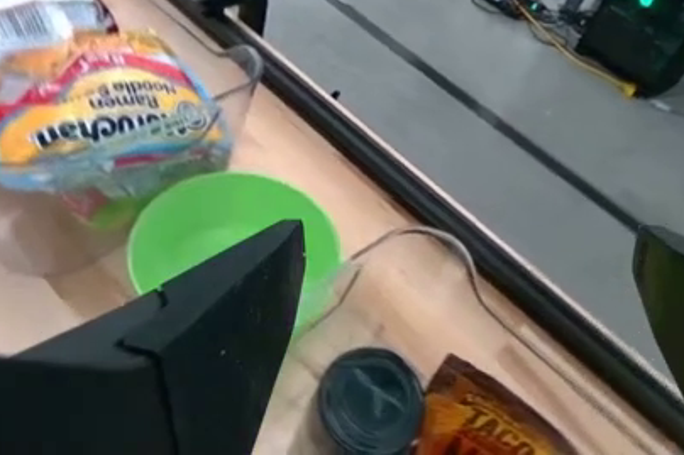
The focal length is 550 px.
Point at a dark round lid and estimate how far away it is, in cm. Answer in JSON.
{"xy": [371, 398], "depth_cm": 22.0}
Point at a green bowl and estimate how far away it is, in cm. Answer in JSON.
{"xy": [215, 208], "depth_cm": 36.4}
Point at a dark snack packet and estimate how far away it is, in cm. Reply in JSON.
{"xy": [479, 422], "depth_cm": 25.2}
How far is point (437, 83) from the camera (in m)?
2.249
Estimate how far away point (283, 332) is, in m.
0.094
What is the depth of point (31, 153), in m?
0.279
